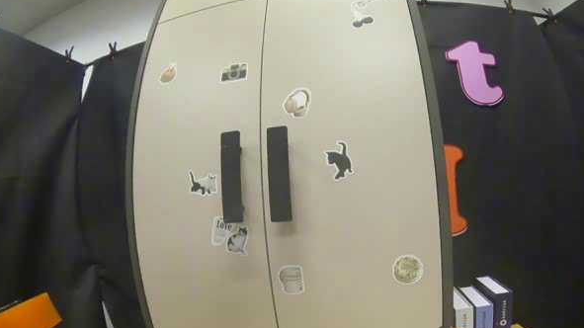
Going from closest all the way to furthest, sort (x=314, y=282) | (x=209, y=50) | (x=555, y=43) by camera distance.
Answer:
(x=314, y=282), (x=209, y=50), (x=555, y=43)

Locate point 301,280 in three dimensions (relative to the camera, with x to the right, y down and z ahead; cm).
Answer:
(1.1, 19.9, 44.9)

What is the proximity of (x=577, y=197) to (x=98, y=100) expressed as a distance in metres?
1.834

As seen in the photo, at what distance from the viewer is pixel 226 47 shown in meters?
0.546

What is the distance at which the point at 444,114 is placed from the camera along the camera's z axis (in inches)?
36.88

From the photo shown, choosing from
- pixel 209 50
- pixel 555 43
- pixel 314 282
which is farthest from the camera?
pixel 555 43

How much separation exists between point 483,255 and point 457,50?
0.820 meters

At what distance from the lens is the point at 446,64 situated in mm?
959

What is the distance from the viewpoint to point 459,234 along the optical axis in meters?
0.865

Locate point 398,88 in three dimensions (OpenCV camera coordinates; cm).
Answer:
(16.2, -14.0, 46.4)

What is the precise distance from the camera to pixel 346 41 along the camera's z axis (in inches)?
19.60

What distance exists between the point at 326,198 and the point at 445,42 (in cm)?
90.7

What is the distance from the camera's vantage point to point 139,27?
3.937 ft

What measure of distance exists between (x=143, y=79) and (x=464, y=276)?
42.53 inches

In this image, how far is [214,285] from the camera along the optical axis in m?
0.476

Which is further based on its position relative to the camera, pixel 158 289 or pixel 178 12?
pixel 178 12

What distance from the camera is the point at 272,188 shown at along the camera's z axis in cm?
44.6

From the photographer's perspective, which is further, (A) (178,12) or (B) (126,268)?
(B) (126,268)

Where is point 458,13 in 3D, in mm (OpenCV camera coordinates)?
(600, -704, 980)

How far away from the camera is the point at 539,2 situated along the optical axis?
1.055 m

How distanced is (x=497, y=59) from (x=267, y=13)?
86.4cm

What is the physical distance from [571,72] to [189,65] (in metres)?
1.226
